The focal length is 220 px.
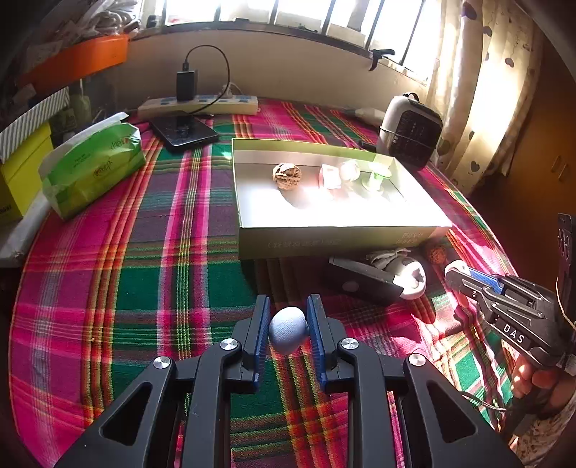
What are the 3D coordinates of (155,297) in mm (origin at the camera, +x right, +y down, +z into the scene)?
(-96, 39, 138)

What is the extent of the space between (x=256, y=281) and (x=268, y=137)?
10.06 inches

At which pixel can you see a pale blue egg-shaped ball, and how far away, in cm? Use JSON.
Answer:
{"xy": [287, 330], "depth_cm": 9.8}

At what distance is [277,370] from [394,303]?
11.5cm

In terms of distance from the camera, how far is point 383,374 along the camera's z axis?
0.207 ft

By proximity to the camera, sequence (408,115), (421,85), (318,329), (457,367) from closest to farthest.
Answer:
(318,329) → (457,367) → (408,115) → (421,85)

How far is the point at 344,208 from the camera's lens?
0.782 ft

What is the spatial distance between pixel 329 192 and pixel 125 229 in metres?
0.221

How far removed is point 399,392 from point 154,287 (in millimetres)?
163

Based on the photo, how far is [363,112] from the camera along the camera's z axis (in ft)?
1.609

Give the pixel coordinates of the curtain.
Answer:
(479, 90)

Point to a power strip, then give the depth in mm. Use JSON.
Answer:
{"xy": [198, 104], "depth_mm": 345}

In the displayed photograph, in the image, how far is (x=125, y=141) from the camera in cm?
19.0

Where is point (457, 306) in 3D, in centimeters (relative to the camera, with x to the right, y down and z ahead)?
(18.6, 6.8, 18.4)

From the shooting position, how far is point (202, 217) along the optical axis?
0.635 ft

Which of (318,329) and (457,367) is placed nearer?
(318,329)

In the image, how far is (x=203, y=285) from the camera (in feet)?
0.501

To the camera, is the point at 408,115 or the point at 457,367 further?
the point at 408,115

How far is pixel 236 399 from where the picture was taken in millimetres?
108

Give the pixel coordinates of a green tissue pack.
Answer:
[94, 165]

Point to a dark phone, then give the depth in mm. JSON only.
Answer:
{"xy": [184, 131], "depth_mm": 282}

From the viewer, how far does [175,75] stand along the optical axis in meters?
0.374
